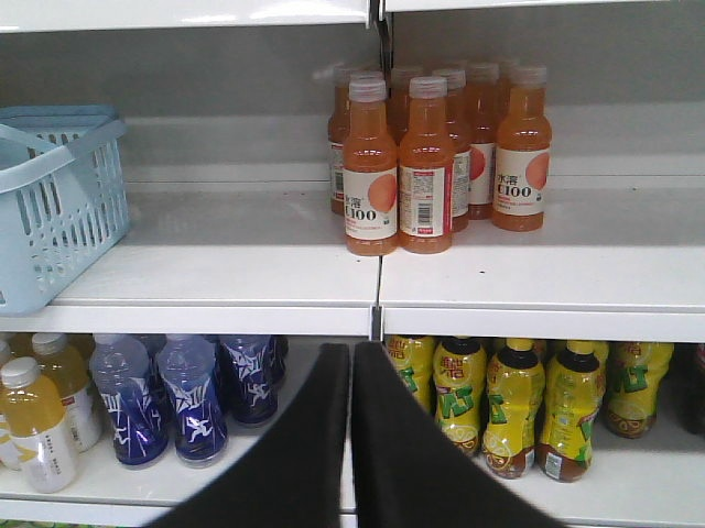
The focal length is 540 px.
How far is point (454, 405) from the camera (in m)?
0.695
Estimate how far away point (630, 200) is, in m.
0.765
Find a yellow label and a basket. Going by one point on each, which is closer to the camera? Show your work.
Yellow label: at (458, 374), depth ≈ 67.4 cm
Basket: at (64, 215), depth ≈ 58.1 cm
Depths: 58.1 < 67.4
Answer: basket
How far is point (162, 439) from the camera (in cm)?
75.9
